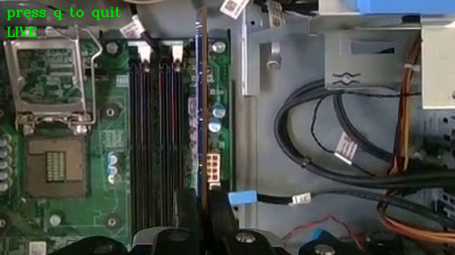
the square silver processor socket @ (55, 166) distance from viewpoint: 309 mm
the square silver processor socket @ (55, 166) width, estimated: 41 mm
